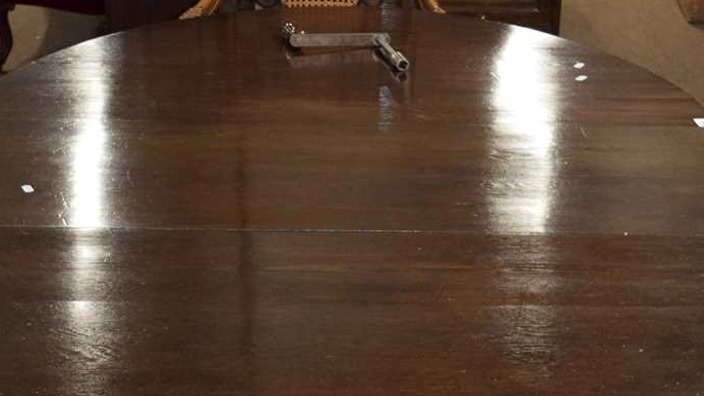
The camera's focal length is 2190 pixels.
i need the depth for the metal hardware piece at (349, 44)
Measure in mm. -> 3807mm.
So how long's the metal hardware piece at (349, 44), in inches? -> 8.5in.
